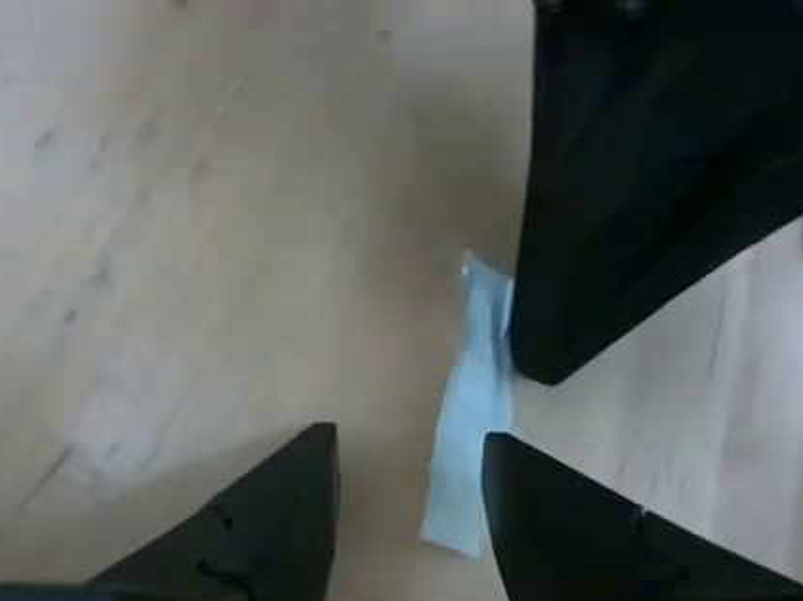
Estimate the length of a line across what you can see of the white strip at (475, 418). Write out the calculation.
Real size ≈ 5.7 cm
Endpoints: (454, 550), (499, 273)
Size in the image = √((499 − 454)² + (550 − 273)²) = 281 px
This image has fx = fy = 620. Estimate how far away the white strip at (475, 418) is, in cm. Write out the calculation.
Depth = focal length × real size ÷ size in the image = 620 × 5.7 ÷ 281 = 12.6 cm
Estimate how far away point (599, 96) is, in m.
0.102
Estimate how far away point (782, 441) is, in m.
0.189
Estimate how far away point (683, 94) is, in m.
0.098
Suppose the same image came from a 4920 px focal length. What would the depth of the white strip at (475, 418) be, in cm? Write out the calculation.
Depth = focal length × real size ÷ size in the image = 4920 × 5.7 ÷ 281 = 99.8 cm
